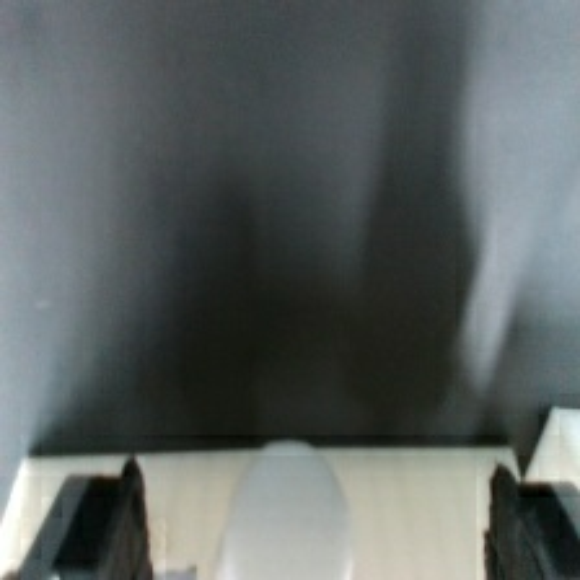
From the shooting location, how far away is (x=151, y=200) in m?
0.074

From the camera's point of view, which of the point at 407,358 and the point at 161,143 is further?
the point at 407,358

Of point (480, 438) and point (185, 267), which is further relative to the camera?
point (480, 438)

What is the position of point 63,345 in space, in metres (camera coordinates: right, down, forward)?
(-0.048, 0.007, 0.085)

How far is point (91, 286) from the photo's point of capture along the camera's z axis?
0.262ft

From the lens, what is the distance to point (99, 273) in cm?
7.9

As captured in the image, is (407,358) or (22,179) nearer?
(22,179)

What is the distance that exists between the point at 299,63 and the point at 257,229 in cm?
2.0

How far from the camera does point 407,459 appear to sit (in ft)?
0.310

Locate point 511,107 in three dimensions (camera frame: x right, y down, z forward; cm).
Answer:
(3.8, -1.7, 7.2)

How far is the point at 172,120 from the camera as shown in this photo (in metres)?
0.069

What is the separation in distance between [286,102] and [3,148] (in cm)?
4.8

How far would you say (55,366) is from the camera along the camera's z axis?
8.7 centimetres

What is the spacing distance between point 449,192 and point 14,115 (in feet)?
0.249

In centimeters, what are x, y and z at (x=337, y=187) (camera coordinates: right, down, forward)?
(0.8, -1.0, 7.5)

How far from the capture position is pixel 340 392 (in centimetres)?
9.4

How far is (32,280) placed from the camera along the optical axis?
0.079m

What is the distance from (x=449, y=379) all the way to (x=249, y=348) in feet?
0.152

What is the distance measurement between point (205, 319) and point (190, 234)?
0.48 inches

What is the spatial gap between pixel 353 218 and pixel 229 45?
29 millimetres

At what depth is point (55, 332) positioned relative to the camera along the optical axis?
0.083 meters
